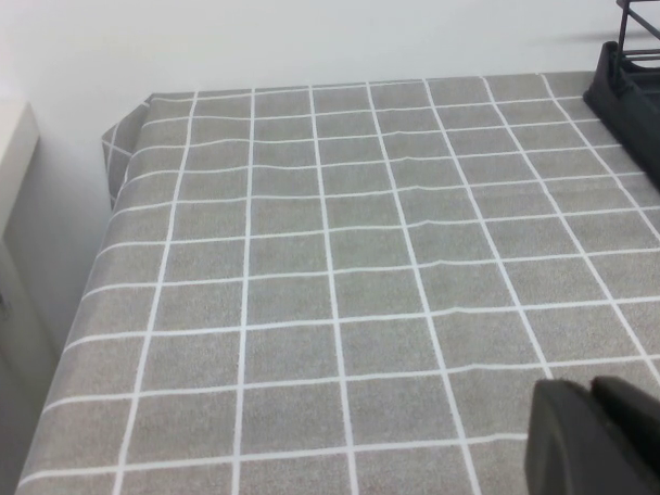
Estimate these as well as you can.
**In this picture, how far from the camera is the white ledge near column 1, row 166? In cm, please.**
Approximately 51 cm

**Is it the point at column 220, row 134 or the point at column 279, row 264 that's closer to the camera?**
The point at column 279, row 264

**In this picture, how far from the camera is the point at column 618, row 132? In cm, please.**
Approximately 50 cm

**Checking: how far is the point at column 66, row 23 from my camera right now? In cm, please.**
Approximately 55 cm

**Camera-to-point at column 457, row 129 range? In cm, please.**
Approximately 52 cm

